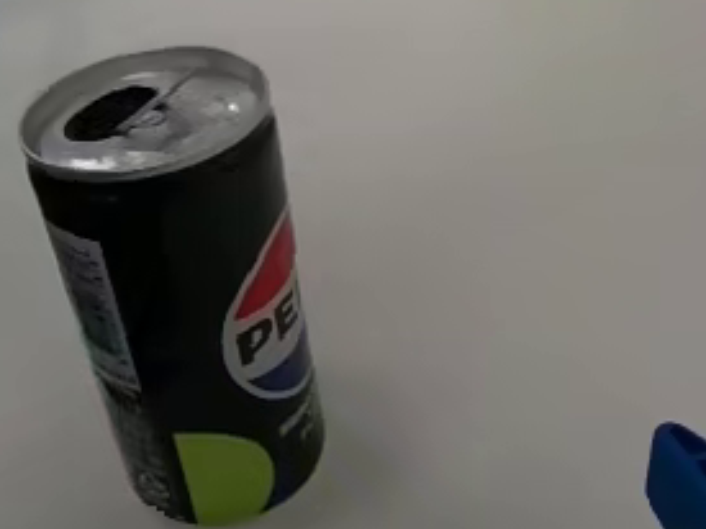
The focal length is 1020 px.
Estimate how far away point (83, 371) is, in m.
0.294
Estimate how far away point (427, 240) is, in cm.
32.4
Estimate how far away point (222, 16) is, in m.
0.498
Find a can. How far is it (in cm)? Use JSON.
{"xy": [175, 288], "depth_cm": 20.1}
